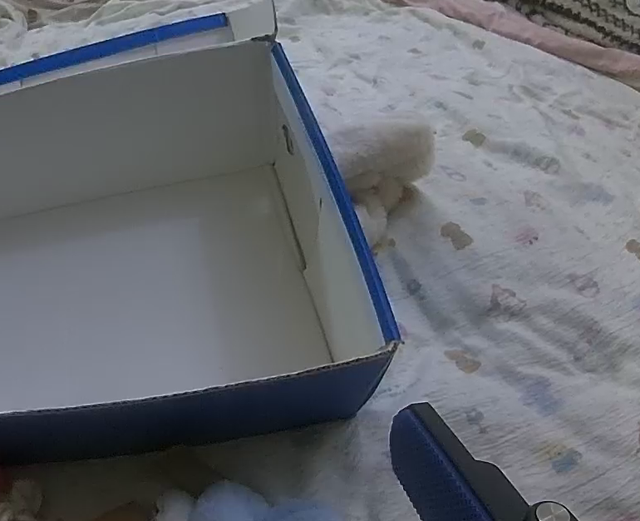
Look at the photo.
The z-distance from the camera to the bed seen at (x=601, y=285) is 368 mm.
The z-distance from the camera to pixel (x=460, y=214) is 436 mm.
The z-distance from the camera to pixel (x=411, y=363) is 338 mm.
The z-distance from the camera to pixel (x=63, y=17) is 1059 mm.
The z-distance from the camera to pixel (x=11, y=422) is 189 mm.
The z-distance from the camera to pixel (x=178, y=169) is 396 mm.
